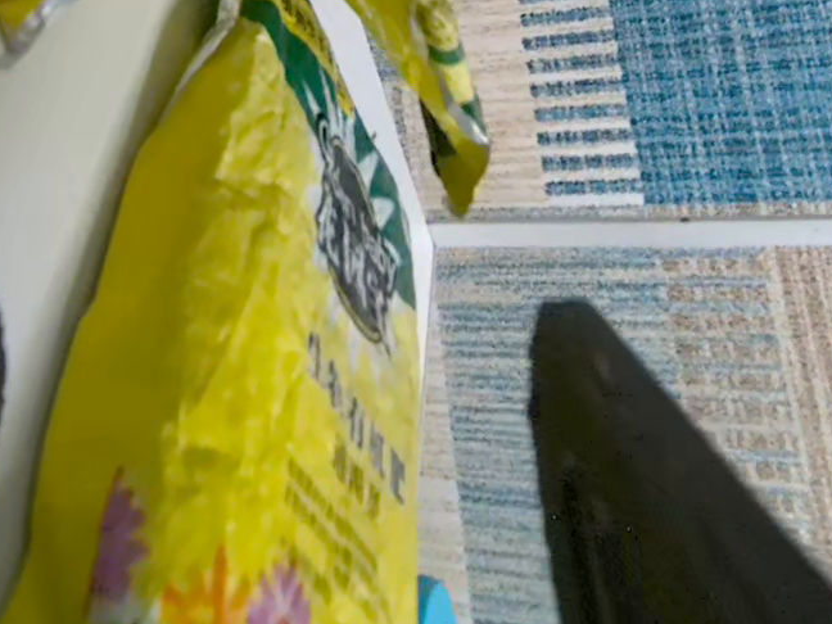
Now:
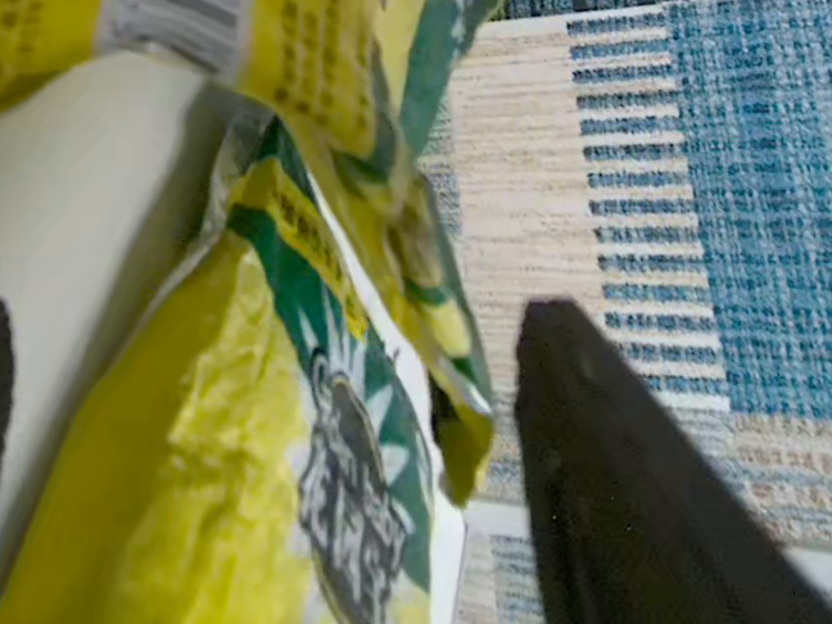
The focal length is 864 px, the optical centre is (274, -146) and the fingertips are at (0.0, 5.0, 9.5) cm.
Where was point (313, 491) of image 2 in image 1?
[326, 224]
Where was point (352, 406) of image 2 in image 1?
[348, 165]
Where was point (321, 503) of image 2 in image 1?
[332, 235]
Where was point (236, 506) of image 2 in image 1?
[275, 224]
